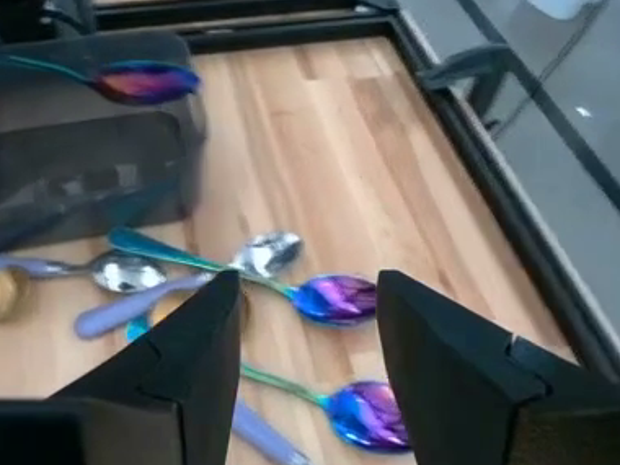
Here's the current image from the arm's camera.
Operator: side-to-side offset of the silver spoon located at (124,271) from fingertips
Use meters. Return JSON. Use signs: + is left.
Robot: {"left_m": 0.115}
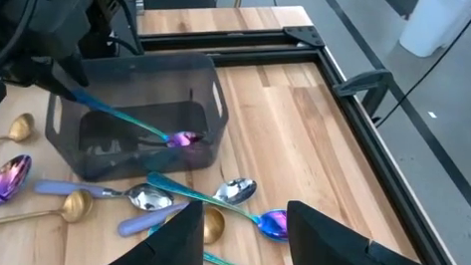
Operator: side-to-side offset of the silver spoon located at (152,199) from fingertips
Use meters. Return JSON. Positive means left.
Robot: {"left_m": 0.092}
